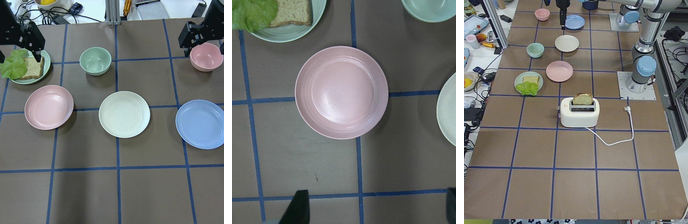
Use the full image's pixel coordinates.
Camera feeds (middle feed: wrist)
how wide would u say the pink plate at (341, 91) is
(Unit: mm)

209 mm

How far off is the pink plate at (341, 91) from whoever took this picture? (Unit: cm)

50.7 cm

